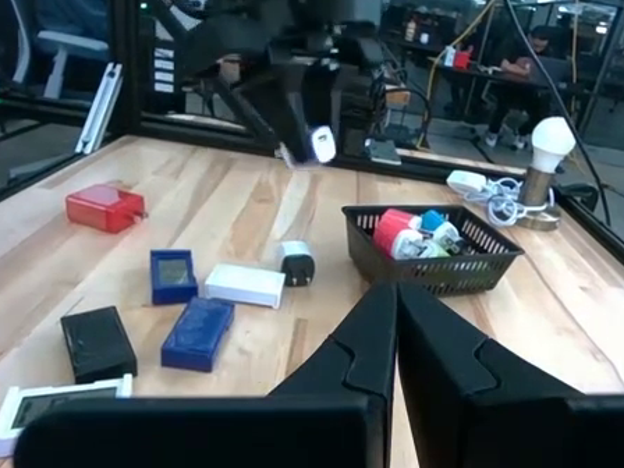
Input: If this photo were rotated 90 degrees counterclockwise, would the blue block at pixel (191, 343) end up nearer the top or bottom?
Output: bottom
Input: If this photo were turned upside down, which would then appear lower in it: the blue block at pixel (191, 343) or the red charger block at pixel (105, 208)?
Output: the red charger block
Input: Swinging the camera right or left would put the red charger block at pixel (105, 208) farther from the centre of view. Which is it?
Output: right
